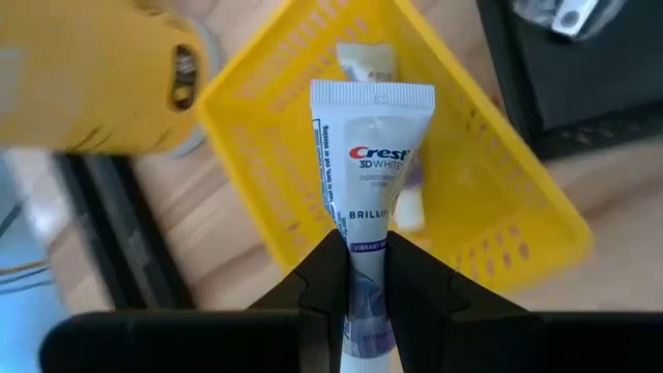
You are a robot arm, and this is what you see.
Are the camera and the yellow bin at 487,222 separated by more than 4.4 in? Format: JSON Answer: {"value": true}
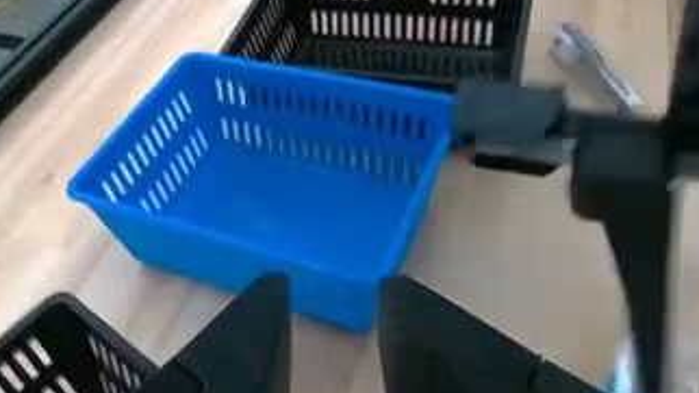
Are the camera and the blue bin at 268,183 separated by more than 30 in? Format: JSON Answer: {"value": false}
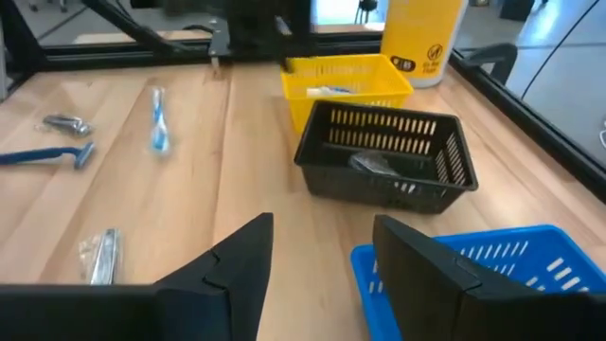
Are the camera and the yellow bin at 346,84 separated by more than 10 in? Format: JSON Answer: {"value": true}
